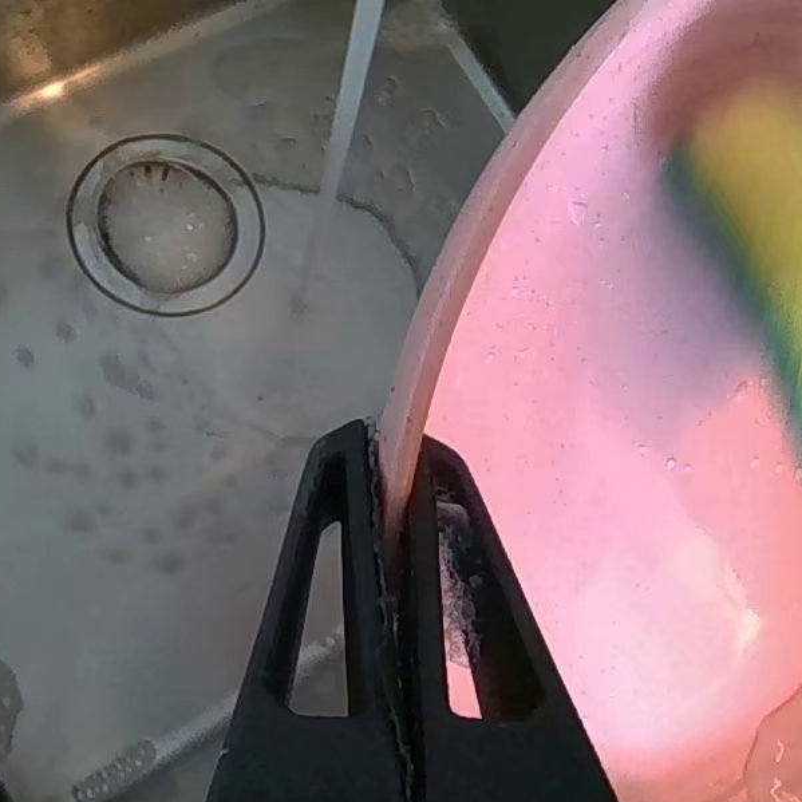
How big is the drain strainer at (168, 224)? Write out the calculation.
Actual size: about 11.7 cm
Opposite edges: (68, 224), (263, 224)
Size in pixels = 263 - 68 = 195 px
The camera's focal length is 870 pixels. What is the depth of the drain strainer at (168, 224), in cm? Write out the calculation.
Distance = focal length * actual size / size in pixels = 870 * 11.7 / 195 = 52.2 cm
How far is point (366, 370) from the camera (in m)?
0.536
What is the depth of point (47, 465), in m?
0.486
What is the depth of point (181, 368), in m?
0.512
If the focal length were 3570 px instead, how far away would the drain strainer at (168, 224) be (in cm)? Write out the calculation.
Distance = focal length * actual size / size in pixels = 3570 * 11.7 / 195 = 214.2 cm
